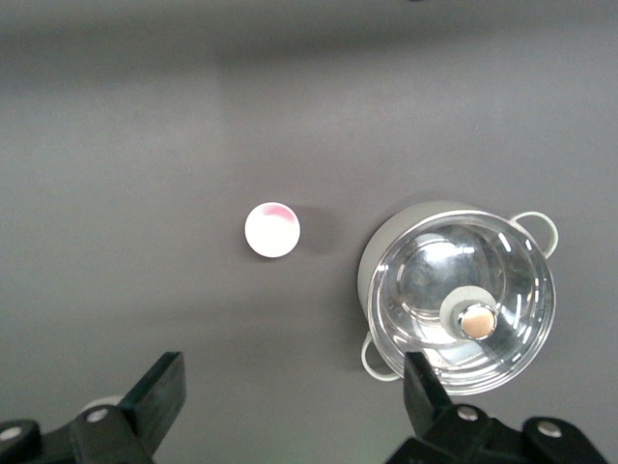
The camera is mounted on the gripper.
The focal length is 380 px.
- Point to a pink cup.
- (273, 230)
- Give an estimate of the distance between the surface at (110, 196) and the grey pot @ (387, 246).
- 44.9 centimetres
